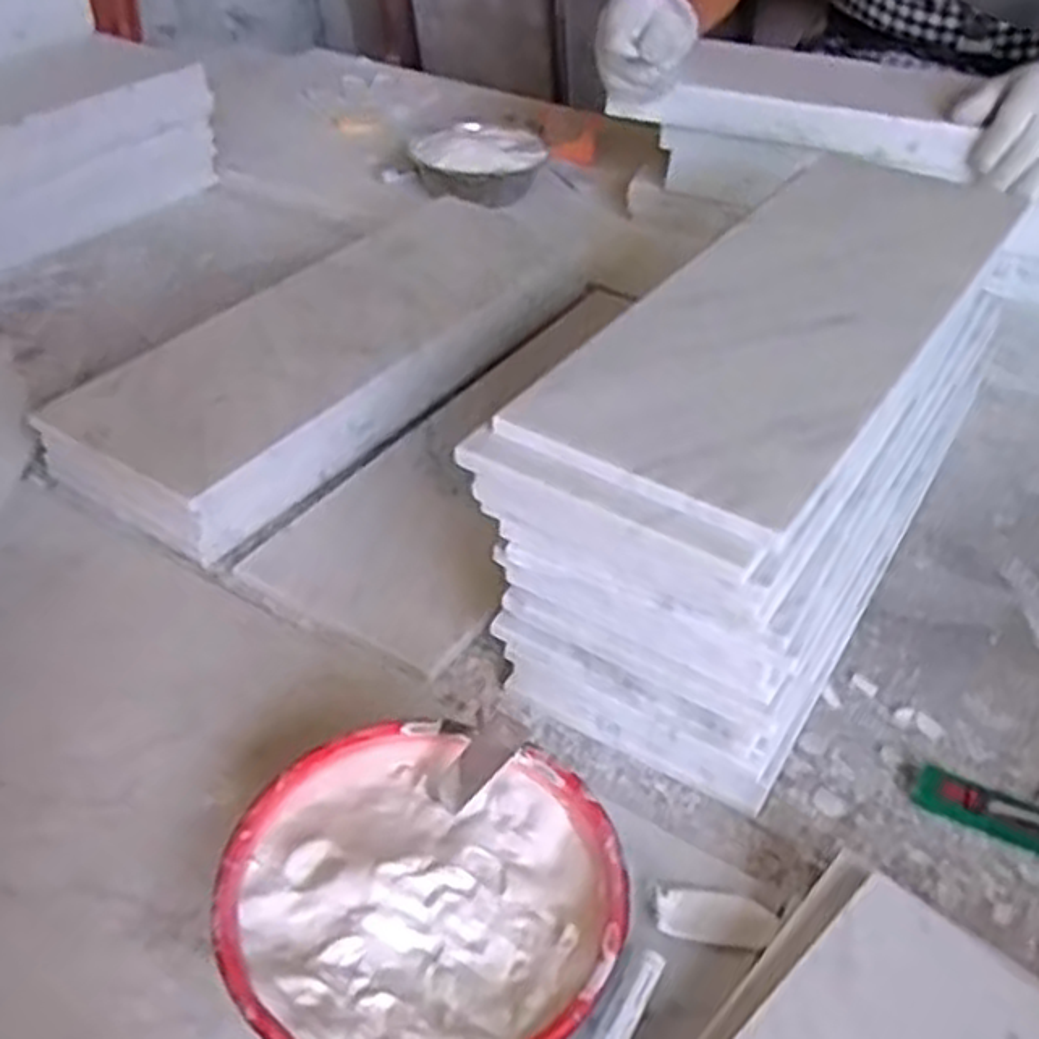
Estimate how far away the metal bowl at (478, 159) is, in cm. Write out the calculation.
Edges: (408, 146), (543, 165)
Physical size ≈ 14.2 cm
Size in the image = √((543 − 408)² + (165 − 146)²) = 136 px
Focal length ≈ 1060 px
Depth = focal length × physical size ÷ size in the image = 1060 × 14.2 ÷ 136 = 110.7 cm
